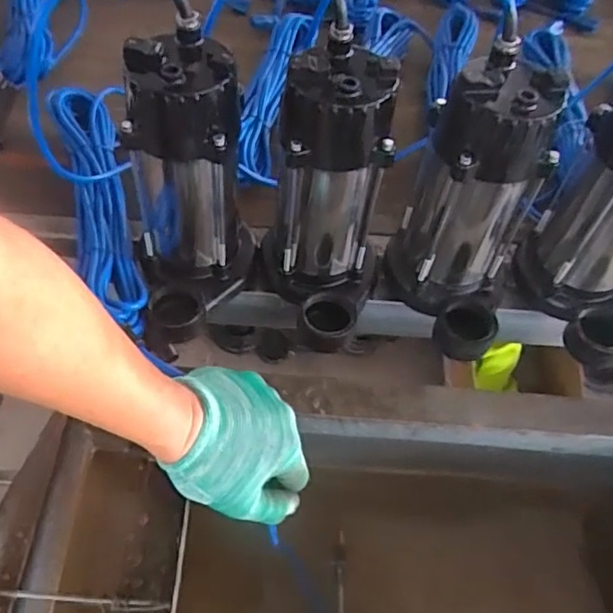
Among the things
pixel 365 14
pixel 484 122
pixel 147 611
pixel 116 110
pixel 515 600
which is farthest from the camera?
pixel 365 14

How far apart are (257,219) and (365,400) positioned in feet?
0.848

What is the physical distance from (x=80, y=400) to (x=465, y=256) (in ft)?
1.323

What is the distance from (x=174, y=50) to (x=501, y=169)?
0.903 ft

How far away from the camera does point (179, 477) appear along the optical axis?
0.430 m

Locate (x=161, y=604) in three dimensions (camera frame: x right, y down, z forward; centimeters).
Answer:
(-10.4, 21.3, 42.4)

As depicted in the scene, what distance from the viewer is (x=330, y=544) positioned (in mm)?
614

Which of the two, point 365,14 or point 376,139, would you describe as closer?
point 376,139

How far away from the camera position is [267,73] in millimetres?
795

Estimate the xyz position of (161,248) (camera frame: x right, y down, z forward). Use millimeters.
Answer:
(-146, -58, 604)

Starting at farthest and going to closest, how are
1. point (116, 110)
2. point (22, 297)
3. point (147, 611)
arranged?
point (116, 110), point (147, 611), point (22, 297)

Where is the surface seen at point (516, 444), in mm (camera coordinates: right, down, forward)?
(194, 128, 570)

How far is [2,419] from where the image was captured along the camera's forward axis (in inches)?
58.53

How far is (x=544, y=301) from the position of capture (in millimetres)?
626

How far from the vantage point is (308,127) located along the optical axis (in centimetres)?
47.3

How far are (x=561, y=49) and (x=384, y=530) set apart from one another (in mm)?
735

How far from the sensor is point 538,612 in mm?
580

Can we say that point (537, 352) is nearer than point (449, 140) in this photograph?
No

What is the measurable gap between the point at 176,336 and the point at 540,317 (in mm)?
375

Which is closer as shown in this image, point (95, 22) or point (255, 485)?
point (255, 485)

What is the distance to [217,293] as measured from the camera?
23.35 inches

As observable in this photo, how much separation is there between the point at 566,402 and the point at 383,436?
172mm

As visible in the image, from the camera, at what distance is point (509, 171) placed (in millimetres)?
488
